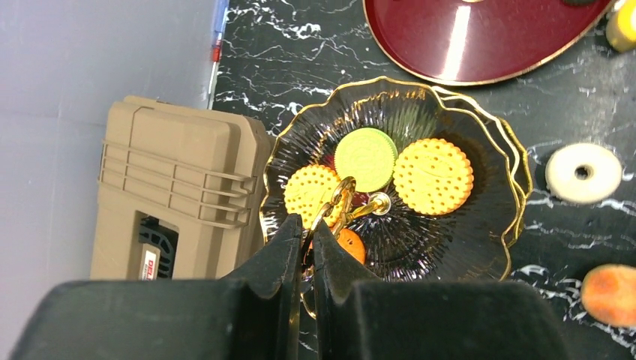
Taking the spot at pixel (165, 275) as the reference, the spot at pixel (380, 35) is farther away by 8.5 centimeters.
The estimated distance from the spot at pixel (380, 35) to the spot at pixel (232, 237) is 35.1 centimeters.
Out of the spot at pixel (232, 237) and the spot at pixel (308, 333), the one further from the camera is the spot at pixel (308, 333).
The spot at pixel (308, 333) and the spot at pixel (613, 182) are 46.4 centimeters apart.
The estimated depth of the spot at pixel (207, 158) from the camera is 35.1 centimeters.
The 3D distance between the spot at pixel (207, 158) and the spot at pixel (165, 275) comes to 15.5 centimeters.
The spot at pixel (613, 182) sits 35.1 centimeters from the camera.
